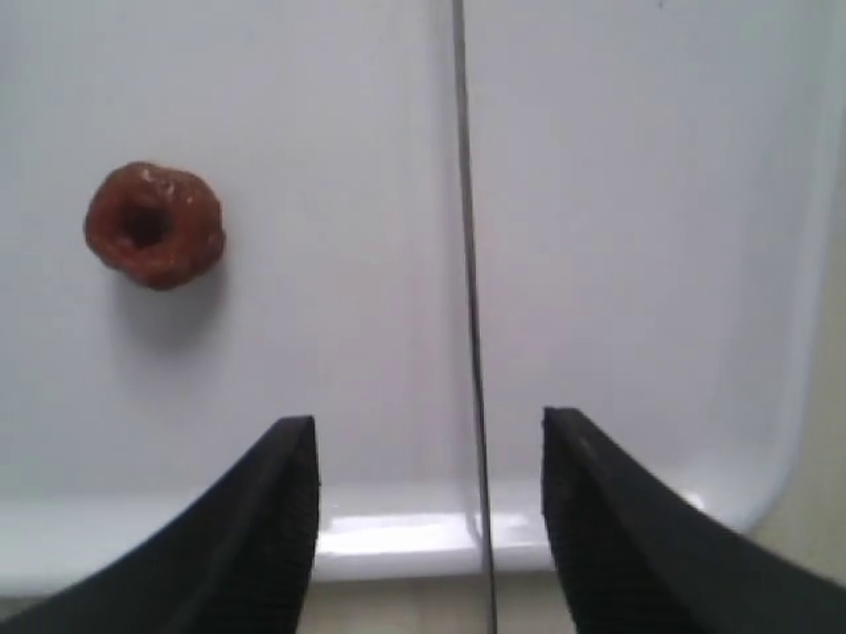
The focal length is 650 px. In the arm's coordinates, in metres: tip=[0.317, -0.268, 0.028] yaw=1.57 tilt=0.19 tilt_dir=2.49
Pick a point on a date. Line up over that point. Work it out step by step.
Date: pixel (153, 225)
Where the gripper would land: (410, 392)
Gap right in the picture: about -0.050 m
Gap up in the picture: about 0.042 m
Picture right, in the arm's axes = (cos(yaw), sin(yaw)) = (cos(1.57), sin(1.57)) = (0.001, 1.000)
Picture up, in the arm's axes = (-sin(yaw), cos(yaw)) = (-1.000, 0.001)
Move = gap right * picture right + gap up * picture up = -0.050 * (0.001, 1.000) + 0.042 * (-1.000, 0.001) = (-0.042, -0.050) m
New position = tip + move = (0.317, -0.268) + (-0.042, -0.050) = (0.275, -0.318) m
Length of the move = sqrt((-0.042)^2 + (-0.050)^2) = 0.065 m
Lined up before moving (within 0.02 m)? 0.065 >= 0.02, so no
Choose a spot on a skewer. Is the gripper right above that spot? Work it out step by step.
Skewer: pixel (471, 264)
Where the gripper would land: (410, 392)
Gap right in the picture: about 0.014 m
Gap up in the picture: about 0.030 m
Picture right, in the arm's axes = (cos(yaw), sin(yaw)) = (cos(1.57), sin(1.57)) = (0.001, 1.000)
Picture up, in the arm's axes = (-sin(yaw), cos(yaw)) = (-1.000, 0.001)
Move = gap right * picture right + gap up * picture up = 0.014 * (0.001, 1.000) + 0.030 * (-1.000, 0.001) = (-0.030, 0.014) m
New position = tip + move = (0.317, -0.268) + (-0.030, 0.014) = (0.287, -0.254) m
Length of the move = sqrt((-0.030)^2 + 0.014^2) = 0.033 m
Lined up (within 0.02 m)? 0.033 >= 0.02, so no
